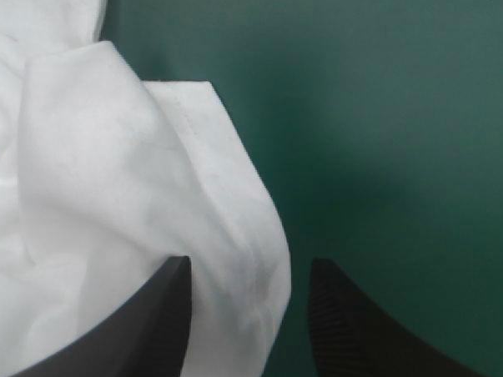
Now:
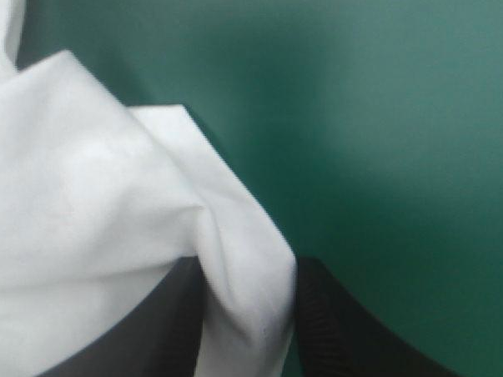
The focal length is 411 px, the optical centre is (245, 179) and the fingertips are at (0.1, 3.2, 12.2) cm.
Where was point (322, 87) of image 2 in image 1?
[317, 78]
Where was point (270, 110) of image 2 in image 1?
[276, 94]
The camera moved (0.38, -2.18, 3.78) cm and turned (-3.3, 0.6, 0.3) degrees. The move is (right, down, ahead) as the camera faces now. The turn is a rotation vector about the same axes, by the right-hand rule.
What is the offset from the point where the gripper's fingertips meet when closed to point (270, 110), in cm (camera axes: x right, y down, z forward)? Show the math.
Same point in image 1: (276, 94)
Lens distortion: small
With the camera's turn undone = (276, 94) rotated by (3.3, -0.6, -0.3) degrees = (272, 69)
Parallax in y = 69 - 110 = -41 px
Pixels from centre = 69 - 179 = -110 px
Depth = (focal length × move down - pixels from centre × move ahead) / parallax = (411 × (-2.18) - (-110) × 3.78) / (-41) = (-895.98 - (-415.8)) / (-41) = -480.18 / (-41) = 11.7 cm
Right of the camera = (x - centre x) × depth / focal length = (270 - 245) × 11.7 / 411 = 0.7 cm
Down from the camera = (y - centre y) × depth / focal length = (110 - 179) × 11.7 / 411 = -2.0 cm
From the fingertips = (right, down, depth) - fingertips = (0.7, -2.0, 11.7) - (0.1, 3.2, 12.2) = (0.6, -5.2, -0.5) cm
Would closing now pinch that exact spot? no
